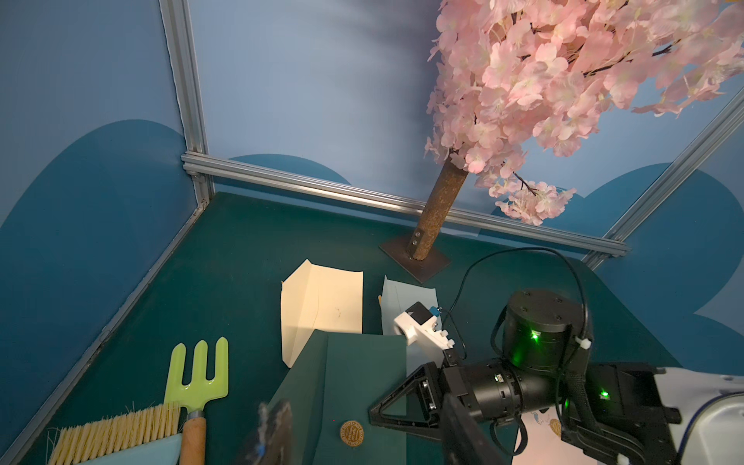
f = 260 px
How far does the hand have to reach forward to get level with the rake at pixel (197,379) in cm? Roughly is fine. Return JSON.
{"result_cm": 17}
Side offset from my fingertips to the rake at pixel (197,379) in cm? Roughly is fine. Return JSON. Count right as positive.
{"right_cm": -22}
